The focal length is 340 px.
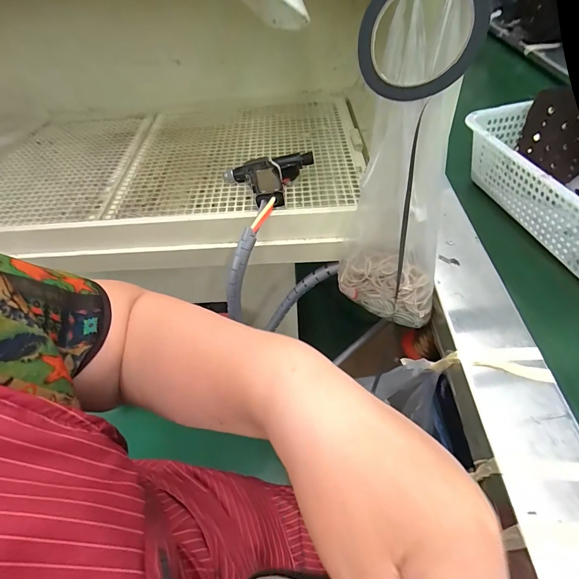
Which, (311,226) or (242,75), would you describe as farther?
(242,75)

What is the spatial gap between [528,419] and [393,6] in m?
0.421

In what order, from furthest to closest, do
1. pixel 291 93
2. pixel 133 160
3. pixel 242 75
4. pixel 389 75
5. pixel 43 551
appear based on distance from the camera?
pixel 291 93 → pixel 242 75 → pixel 133 160 → pixel 389 75 → pixel 43 551

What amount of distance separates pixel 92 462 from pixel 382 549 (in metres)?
0.149

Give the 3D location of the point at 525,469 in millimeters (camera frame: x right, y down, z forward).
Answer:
(211, 160, 323)

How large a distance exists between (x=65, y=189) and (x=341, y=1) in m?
0.696

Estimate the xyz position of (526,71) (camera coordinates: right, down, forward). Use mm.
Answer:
(776, -722, 1120)

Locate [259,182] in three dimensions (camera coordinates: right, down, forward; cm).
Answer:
(-4.7, -16.4, 50.2)

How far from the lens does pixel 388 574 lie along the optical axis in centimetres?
12.3

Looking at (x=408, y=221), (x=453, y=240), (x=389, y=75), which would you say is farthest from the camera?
(x=453, y=240)

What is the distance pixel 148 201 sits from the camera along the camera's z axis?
1.751 feet

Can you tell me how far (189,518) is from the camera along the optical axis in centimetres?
31.3

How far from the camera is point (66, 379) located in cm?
17.7

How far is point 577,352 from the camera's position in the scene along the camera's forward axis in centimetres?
53.2

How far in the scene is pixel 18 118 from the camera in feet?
2.420

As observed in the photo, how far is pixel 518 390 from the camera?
36.7 cm

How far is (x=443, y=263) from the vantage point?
485mm

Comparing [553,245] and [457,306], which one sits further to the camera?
[553,245]

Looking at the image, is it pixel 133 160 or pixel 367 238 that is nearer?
pixel 367 238

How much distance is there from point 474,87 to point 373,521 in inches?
56.25

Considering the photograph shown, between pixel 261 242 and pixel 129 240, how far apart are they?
0.187 meters

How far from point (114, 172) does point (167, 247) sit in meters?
0.247

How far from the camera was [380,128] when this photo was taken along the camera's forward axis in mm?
374
